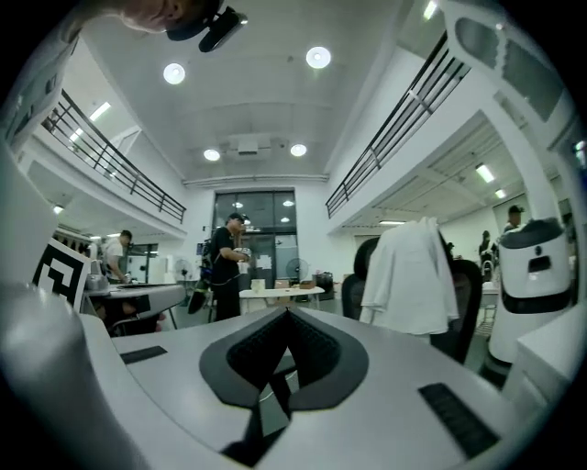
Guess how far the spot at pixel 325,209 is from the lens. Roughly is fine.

About 5.5 metres.

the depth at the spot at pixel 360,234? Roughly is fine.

About 5.4 metres.

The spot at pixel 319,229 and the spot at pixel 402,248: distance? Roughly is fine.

About 5.0 metres.

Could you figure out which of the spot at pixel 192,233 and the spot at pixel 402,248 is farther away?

The spot at pixel 192,233.

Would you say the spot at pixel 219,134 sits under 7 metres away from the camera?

Yes.

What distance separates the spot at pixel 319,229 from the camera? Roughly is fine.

About 5.3 metres.

